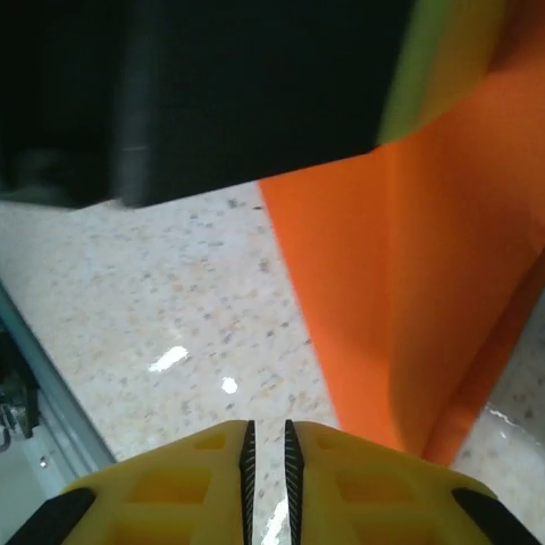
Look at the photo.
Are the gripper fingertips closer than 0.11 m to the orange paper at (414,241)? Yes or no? yes
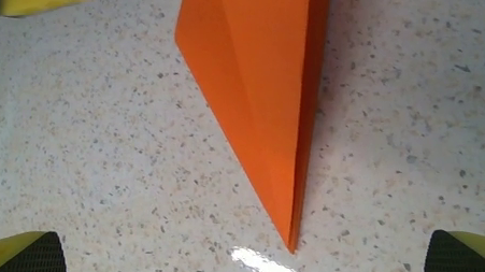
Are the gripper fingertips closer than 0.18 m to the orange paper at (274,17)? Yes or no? yes
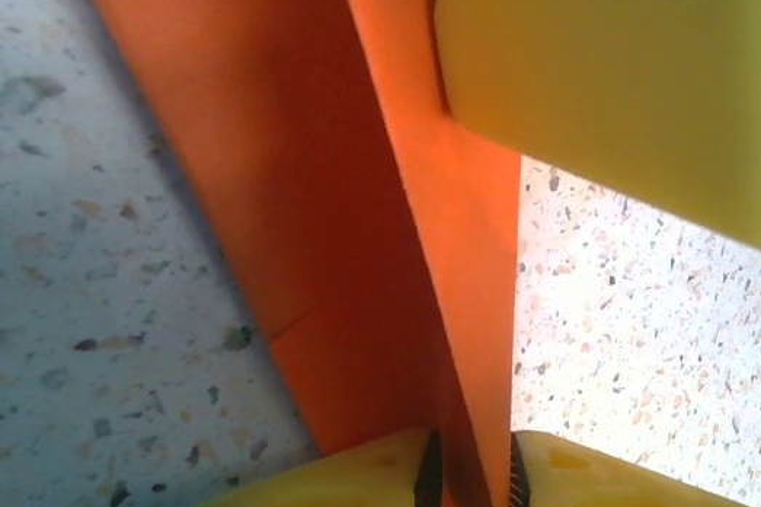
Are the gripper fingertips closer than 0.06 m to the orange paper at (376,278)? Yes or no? yes
